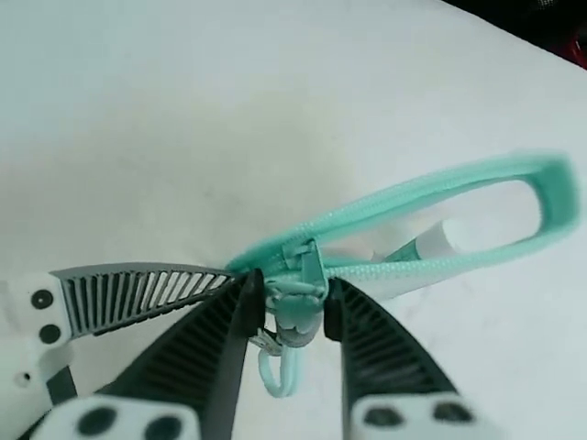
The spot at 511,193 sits 359mm from the camera.
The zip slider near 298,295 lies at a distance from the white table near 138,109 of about 292mm.
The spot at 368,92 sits 376mm from the camera.
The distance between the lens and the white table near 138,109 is 367mm.
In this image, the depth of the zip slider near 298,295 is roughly 146mm.
